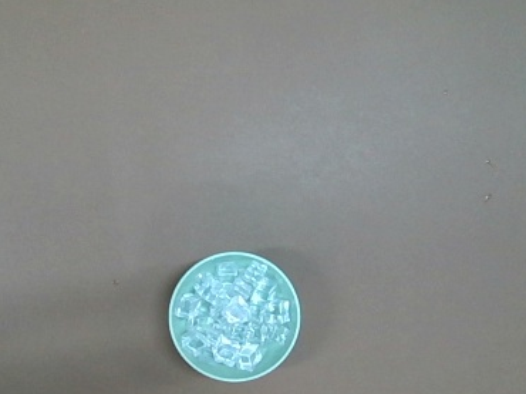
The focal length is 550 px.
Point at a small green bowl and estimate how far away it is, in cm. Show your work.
Pixel: (275, 357)
Endpoints: (188, 270), (280, 363)
Size in the image = sqrt((280 - 188)^2 + (363 - 270)^2) = 131 px
True size: about 13.5 cm
Depth = focal length * true size / size in the image = 550 * 13.5 / 131 = 56.7 cm
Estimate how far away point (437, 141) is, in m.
0.597
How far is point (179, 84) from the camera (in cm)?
59.3
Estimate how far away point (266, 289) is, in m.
0.575
